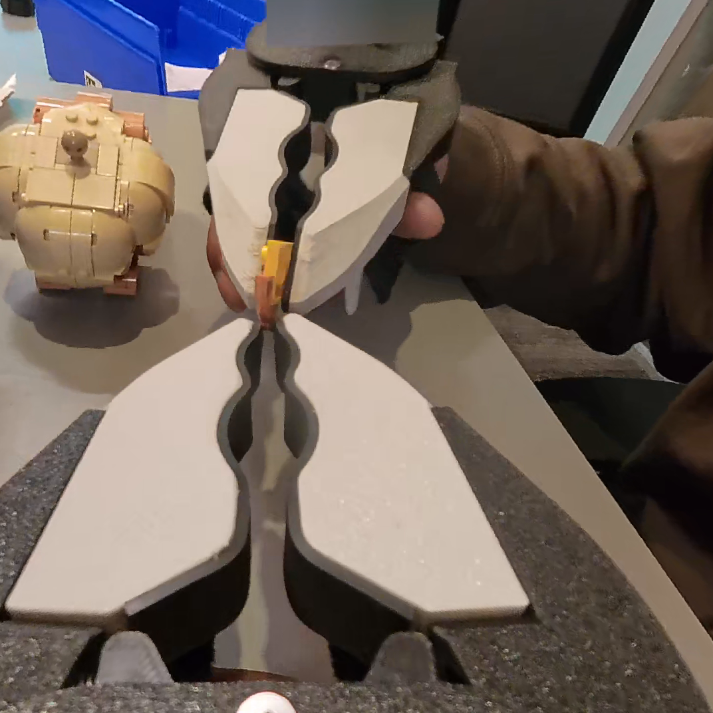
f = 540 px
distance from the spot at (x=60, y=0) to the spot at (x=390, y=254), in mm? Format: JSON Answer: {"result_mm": 544}
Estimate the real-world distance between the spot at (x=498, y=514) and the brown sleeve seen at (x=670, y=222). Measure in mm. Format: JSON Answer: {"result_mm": 337}
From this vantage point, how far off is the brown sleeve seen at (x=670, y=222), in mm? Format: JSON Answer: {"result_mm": 356}
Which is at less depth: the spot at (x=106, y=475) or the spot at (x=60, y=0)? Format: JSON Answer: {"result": "spot at (x=106, y=475)"}
